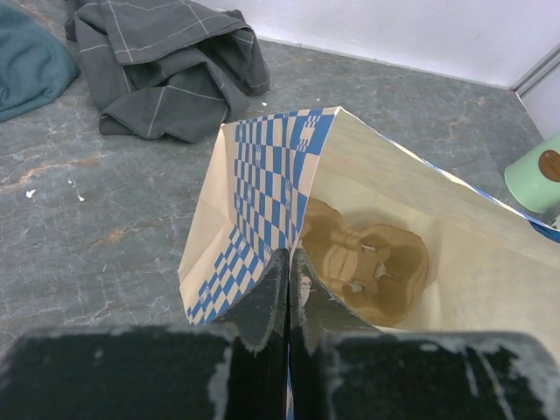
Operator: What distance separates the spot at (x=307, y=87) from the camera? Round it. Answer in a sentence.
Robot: The camera sees the spot at (x=307, y=87) at a depth of 62 centimetres.
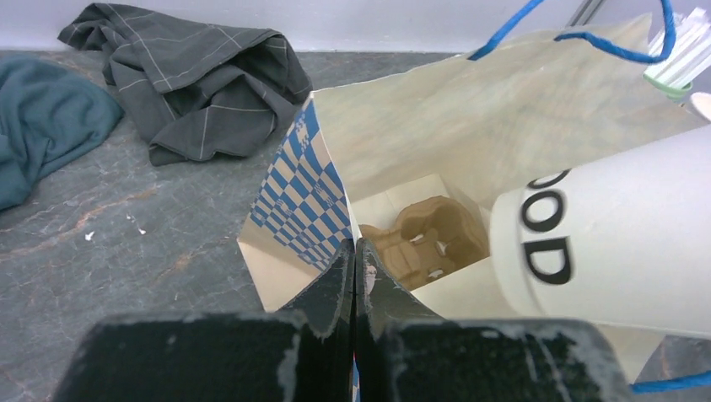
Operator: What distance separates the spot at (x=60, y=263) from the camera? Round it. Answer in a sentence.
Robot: The camera sees the spot at (x=60, y=263) at a depth of 35 centimetres.
